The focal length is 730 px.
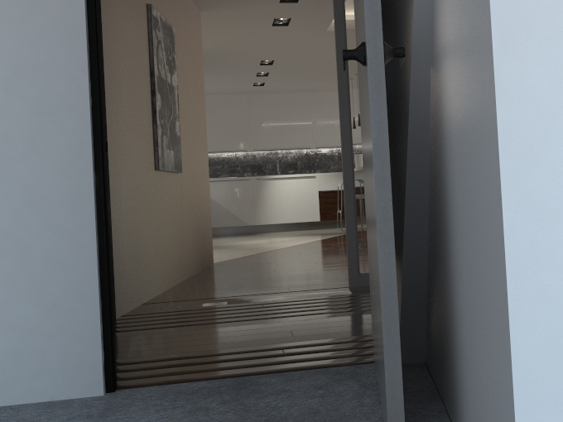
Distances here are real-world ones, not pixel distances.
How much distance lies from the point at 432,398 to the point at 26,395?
1.31m

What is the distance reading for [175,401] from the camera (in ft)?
7.76

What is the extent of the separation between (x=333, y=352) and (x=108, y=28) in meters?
2.42

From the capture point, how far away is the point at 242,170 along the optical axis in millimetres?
13500

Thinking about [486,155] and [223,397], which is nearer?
[486,155]

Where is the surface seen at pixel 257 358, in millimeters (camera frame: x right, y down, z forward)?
(-91, 572, 2887)

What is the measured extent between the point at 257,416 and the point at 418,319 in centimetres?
67

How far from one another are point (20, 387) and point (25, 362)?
0.27 feet

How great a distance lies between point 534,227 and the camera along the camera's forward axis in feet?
3.59

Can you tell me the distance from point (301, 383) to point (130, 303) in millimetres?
2224

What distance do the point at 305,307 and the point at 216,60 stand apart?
21.1 feet

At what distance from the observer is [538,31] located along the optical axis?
109cm

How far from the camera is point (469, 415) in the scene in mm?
1598

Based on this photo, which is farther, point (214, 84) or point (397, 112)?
point (214, 84)

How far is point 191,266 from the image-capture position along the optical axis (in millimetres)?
6283

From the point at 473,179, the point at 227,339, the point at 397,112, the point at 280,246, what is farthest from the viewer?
the point at 280,246

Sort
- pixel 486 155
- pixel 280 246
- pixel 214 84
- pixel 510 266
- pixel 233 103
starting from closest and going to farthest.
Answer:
pixel 510 266 < pixel 486 155 < pixel 280 246 < pixel 214 84 < pixel 233 103

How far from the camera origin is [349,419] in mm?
2027

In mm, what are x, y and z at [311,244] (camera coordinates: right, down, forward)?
(385, 421, 9224)

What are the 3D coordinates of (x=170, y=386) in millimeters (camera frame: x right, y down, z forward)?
(-372, 594, 2560)

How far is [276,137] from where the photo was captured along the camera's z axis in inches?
520

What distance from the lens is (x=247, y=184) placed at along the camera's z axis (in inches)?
505

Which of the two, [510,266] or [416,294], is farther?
[416,294]
